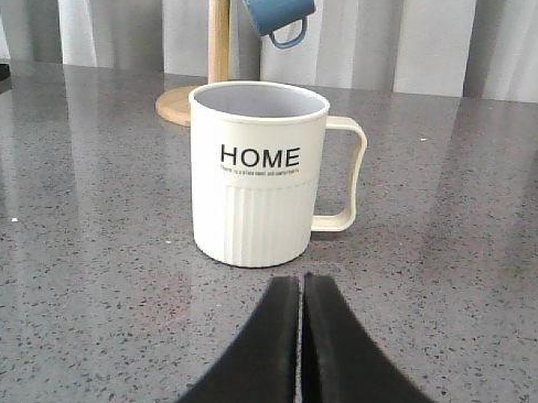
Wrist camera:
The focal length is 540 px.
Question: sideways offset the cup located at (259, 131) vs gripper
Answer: left 0.9 inches

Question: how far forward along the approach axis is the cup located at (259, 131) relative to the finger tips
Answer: 7.1 inches

